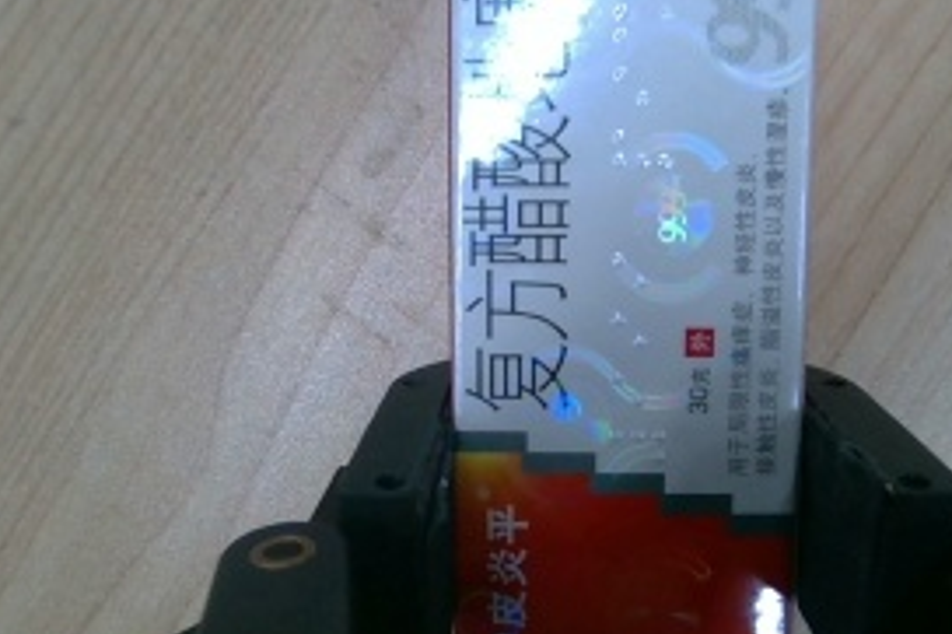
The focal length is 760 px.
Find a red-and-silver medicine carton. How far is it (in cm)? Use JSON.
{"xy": [631, 64], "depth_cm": 7.4}
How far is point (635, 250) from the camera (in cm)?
7.6
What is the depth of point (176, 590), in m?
0.12
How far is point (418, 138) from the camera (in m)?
0.11
